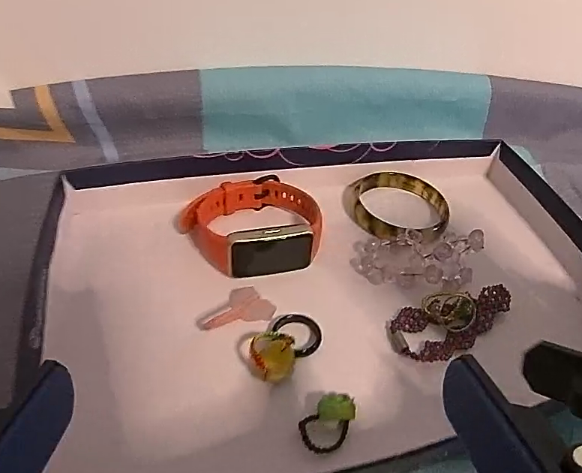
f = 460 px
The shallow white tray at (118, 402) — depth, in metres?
roughly 0.168 m

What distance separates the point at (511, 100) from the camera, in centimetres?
roughly 38.3 cm

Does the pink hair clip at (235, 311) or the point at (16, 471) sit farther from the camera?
the pink hair clip at (235, 311)

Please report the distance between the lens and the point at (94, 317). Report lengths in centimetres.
roughly 19.8 cm

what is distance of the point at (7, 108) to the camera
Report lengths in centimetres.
roughly 27.8 cm

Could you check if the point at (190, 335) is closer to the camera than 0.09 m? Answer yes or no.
no

